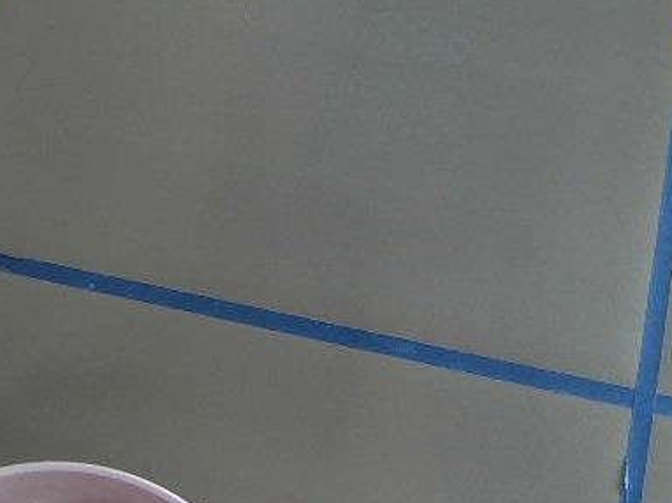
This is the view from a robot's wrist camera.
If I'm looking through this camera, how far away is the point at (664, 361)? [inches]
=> It's 16.5 inches away.
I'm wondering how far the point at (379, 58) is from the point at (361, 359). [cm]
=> approx 16.7 centimeters
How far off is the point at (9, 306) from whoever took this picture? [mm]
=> About 425 millimeters from the camera.
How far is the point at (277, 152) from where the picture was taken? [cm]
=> The camera is 44.3 centimeters from the point at (277, 152).
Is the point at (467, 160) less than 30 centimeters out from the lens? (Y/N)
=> N
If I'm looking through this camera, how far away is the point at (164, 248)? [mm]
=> It's roughly 432 millimeters from the lens.
